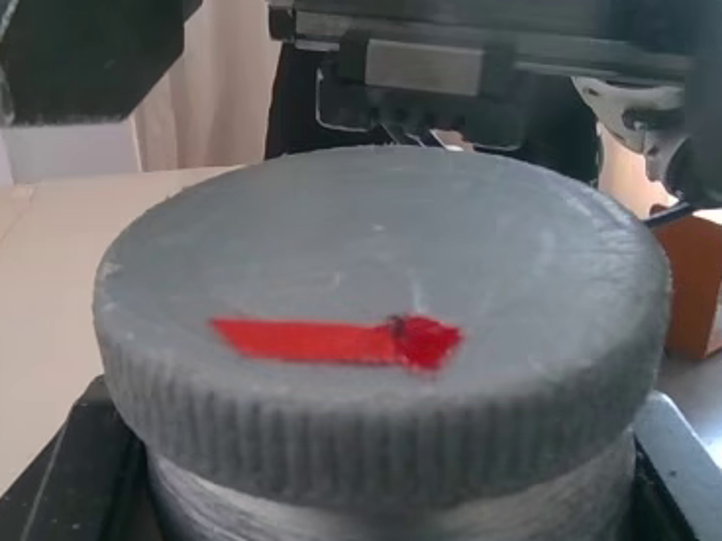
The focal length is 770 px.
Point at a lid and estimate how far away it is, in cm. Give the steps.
Pixel: (381, 340)
Endpoints: (97, 328), (664, 328)
Size in pixels = 664 − 97 = 567 px
Actual size ≈ 4.4 cm
Distance = focal length × actual size ÷ size in pixels = 770 × 4.4 ÷ 567 = 6.0 cm
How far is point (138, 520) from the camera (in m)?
0.072
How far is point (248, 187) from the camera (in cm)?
7.9
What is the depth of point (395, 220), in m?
0.070
